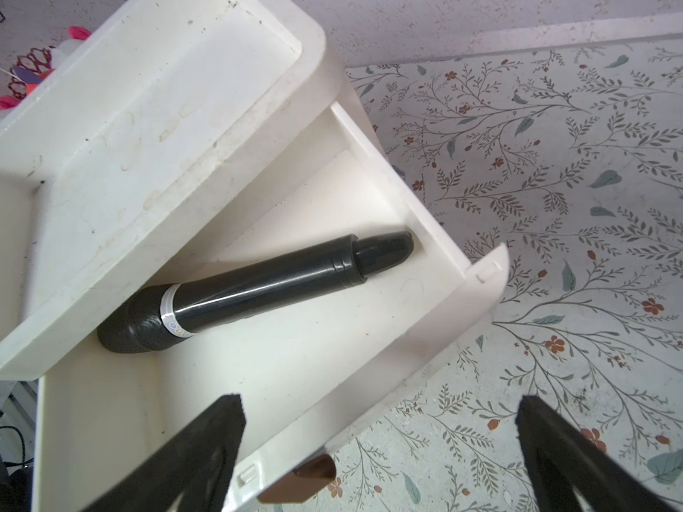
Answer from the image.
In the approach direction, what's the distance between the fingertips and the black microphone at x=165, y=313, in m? 0.091 metres more.
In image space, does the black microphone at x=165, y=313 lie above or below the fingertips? In the photo, the black microphone at x=165, y=313 is above the fingertips.
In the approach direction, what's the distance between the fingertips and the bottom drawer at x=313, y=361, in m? 0.075 metres more.
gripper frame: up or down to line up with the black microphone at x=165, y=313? Move the gripper down.
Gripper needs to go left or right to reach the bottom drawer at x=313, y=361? From what I can see, left.
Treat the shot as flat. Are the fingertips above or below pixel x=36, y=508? In the shot, the fingertips are above pixel x=36, y=508.
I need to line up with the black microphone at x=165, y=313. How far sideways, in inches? Maybe 5.7 inches left.
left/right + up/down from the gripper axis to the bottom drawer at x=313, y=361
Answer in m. You'd move 0.045 metres left and 0.057 metres down.
